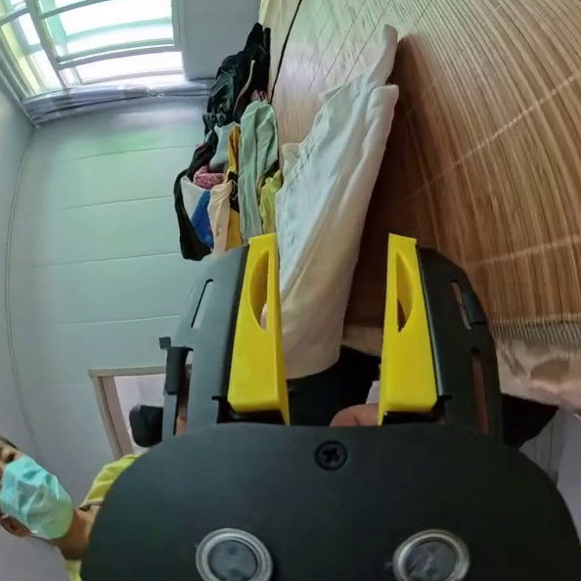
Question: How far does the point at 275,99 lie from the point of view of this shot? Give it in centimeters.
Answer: 72.7cm

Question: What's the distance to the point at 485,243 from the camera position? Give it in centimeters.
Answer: 12.9cm

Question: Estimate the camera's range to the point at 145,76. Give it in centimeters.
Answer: 205.6cm

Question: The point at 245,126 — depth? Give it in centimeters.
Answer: 80.5cm

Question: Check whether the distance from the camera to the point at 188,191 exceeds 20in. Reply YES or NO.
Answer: YES

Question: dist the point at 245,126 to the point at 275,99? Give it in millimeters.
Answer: 141mm

